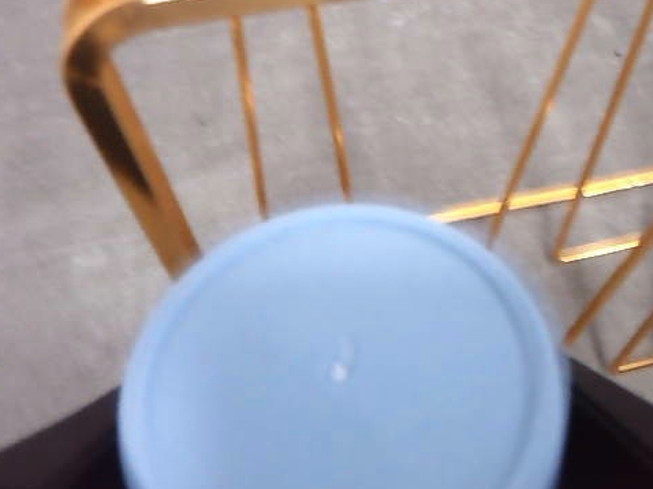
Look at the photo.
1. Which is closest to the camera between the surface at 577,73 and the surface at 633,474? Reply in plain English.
Between the surface at 577,73 and the surface at 633,474, the one closer to the camera is the surface at 633,474.
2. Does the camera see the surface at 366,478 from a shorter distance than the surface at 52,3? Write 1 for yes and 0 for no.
1
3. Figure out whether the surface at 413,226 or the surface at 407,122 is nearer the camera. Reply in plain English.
In the comparison between the surface at 407,122 and the surface at 413,226, the closer to the camera is the surface at 413,226.
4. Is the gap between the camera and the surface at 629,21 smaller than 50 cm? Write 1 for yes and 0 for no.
1
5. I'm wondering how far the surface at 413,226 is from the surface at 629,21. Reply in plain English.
The direct distance between the surface at 629,21 and the surface at 413,226 works out to 33.6 cm.
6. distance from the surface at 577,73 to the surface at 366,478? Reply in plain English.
The estimated distance from the surface at 366,478 to the surface at 577,73 is 31.9 cm.
